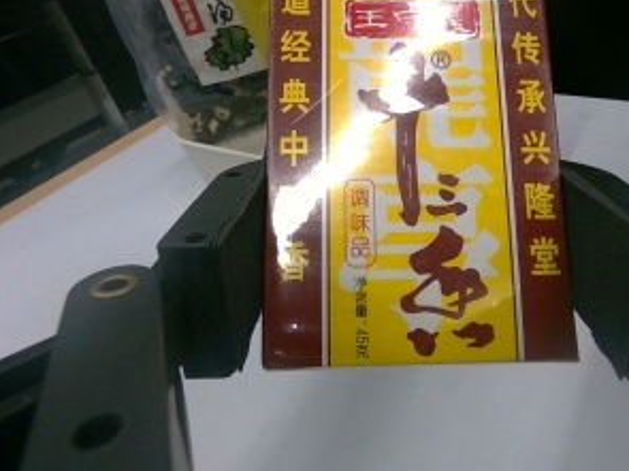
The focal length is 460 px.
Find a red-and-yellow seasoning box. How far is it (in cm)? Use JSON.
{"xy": [416, 273], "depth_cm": 8.1}
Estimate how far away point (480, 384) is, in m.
0.215
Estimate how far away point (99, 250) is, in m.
0.340
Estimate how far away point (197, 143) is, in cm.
33.6
